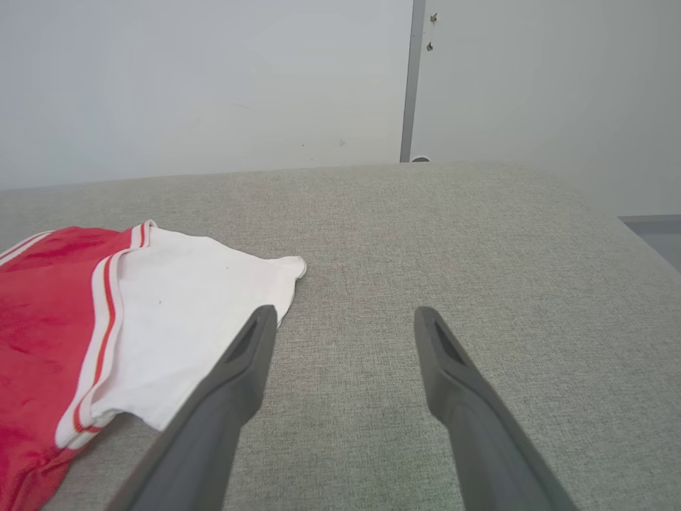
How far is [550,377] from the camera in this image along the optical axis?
184mm

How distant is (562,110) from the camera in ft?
2.048

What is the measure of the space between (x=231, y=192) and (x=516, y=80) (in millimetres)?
530

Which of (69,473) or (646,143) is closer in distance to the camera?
(69,473)

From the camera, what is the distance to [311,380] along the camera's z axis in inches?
7.22

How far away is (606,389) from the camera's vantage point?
179 mm

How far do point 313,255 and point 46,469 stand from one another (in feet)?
0.593

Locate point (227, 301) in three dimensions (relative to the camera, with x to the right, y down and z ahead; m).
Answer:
(-0.069, 0.028, 0.216)

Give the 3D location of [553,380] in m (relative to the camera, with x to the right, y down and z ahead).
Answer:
(0.112, 0.066, 0.183)

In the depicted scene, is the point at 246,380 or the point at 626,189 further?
the point at 626,189

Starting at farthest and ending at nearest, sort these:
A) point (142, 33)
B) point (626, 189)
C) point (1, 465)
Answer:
point (626, 189) → point (142, 33) → point (1, 465)

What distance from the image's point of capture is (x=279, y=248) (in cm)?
26.5

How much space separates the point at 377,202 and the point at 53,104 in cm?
50.7

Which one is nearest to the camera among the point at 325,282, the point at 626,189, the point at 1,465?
the point at 1,465

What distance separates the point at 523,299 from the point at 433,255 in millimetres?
66

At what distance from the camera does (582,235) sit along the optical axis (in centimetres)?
28.8

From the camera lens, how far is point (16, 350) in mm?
182

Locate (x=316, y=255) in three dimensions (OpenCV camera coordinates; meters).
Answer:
(-0.018, 0.000, 0.258)

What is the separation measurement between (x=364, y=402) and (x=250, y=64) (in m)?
0.481

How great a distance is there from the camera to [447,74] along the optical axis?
577mm

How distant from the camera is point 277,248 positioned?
265 mm

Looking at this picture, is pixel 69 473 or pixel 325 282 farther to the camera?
pixel 325 282

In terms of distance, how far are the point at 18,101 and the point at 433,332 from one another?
66.5 centimetres
